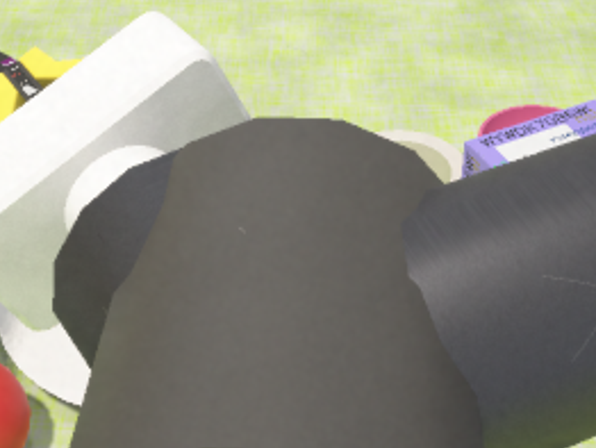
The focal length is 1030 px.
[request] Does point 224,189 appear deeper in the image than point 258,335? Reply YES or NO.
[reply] YES.
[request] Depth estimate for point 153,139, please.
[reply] About 35.5 cm.
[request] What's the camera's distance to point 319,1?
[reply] 101.7 cm.
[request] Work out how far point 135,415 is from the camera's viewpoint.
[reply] Approximately 22.6 cm.
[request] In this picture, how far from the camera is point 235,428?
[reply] Looks like 21.2 cm.
